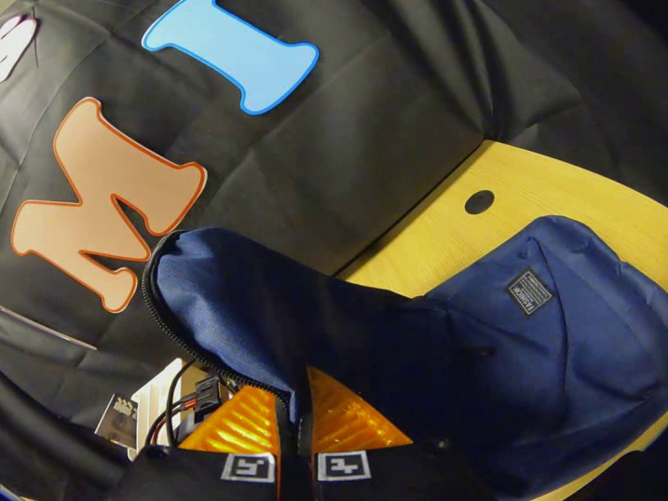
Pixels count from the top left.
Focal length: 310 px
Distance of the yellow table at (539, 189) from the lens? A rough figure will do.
Roughly 16 in
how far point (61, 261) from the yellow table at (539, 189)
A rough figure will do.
Roughly 36 in
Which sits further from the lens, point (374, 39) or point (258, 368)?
Point (374, 39)
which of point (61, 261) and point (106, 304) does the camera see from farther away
Point (106, 304)
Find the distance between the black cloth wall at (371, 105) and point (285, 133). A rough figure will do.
Roughly 6 in
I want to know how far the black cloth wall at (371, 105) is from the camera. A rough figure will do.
Roughly 18 in
